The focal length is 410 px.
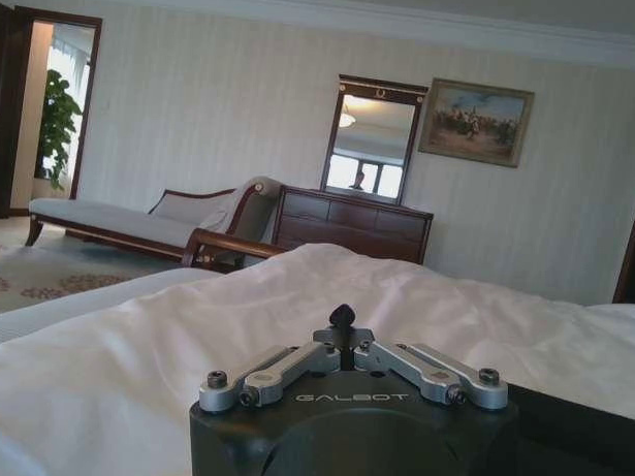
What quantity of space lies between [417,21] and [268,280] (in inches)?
134.22

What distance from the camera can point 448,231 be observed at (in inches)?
134.53

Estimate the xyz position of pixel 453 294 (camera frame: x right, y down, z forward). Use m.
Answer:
(0.319, 0.133, 0.949)

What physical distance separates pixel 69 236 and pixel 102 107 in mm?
1263

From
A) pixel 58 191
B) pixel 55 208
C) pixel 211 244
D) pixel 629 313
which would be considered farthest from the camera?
pixel 58 191

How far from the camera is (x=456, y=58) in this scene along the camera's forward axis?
131.56 inches

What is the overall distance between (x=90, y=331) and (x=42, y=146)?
5.595 m

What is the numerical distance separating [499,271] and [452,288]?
102.49 inches

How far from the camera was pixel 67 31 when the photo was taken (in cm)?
405.5

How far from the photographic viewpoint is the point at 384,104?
11.237 feet

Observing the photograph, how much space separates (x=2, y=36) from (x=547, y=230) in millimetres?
5185

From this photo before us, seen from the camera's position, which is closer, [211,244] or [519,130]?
[211,244]

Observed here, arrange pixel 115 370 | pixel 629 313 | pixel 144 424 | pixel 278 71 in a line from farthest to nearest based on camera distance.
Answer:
1. pixel 278 71
2. pixel 629 313
3. pixel 115 370
4. pixel 144 424

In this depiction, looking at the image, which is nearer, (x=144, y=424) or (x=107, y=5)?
(x=144, y=424)

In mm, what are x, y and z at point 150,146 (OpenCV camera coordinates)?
(-1561, -860, 3795)

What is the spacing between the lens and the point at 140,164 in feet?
12.525

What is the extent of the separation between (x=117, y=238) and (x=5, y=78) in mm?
2264

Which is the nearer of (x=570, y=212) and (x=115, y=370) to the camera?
(x=115, y=370)

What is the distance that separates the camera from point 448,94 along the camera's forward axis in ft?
11.019

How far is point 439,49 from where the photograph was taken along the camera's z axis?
11.027 ft

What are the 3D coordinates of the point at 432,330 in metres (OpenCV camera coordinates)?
(0.173, 0.140, 0.611)

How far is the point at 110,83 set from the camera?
382.4 cm

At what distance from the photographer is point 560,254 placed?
3279 millimetres
